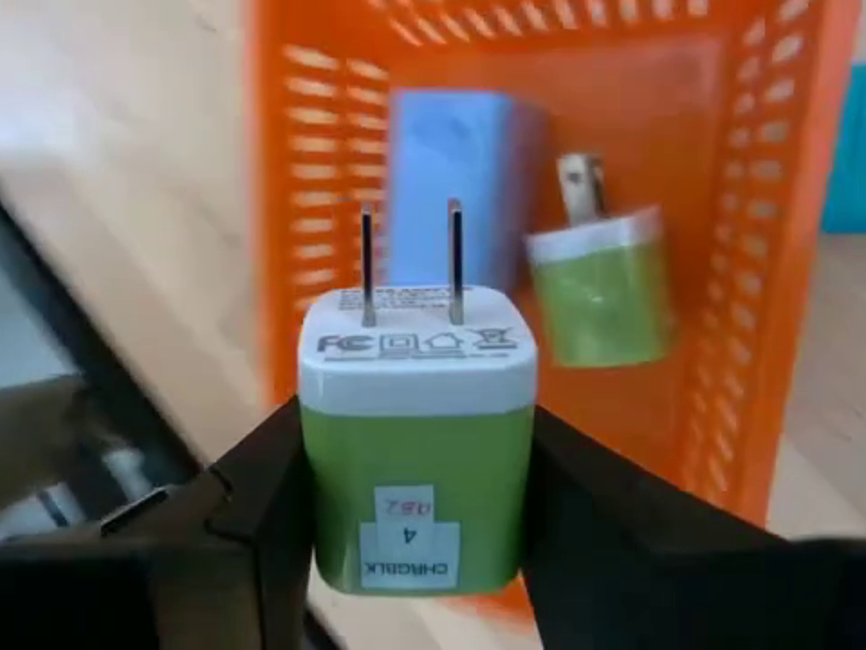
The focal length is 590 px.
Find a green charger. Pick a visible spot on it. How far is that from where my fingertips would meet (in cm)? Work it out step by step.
Where the fingertips would meet: pixel (414, 421), depth: about 10.9 cm
Green charger: pixel (415, 352), depth: about 7.6 cm
Forward = object depth - fingertip depth = 7.6 - 10.9 = -3.3 cm
Right of the fingertips: about -0.3 cm
Down from the fingertips: about -1.4 cm
Distance = sqrt(forward^2 + right^2 + down^2) = sqrt((-3.3)^2 + (-0.3)^2 + (-1.4)^2) = 3.6 cm
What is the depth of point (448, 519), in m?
0.079
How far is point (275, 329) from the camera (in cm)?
15.2
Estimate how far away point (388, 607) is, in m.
0.231
